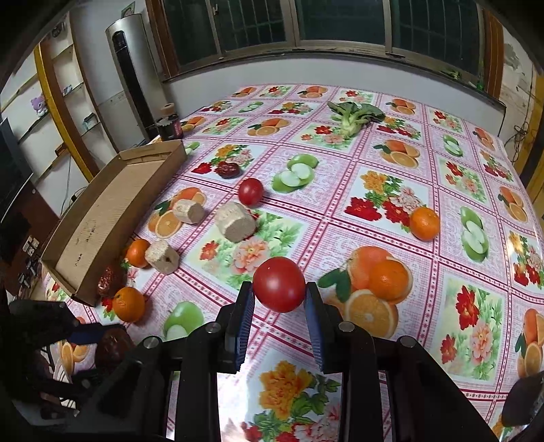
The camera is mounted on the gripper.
Q: To push the red tomato at pixel [278, 279] closer to the orange at pixel [424, 220], which way in the camera image should the gripper shove it, right or left?
A: right
Q: For someone facing the lens head-on, which arm, right or left, would have to reach across their body to touch the orange at pixel [424, 220]?
A: right
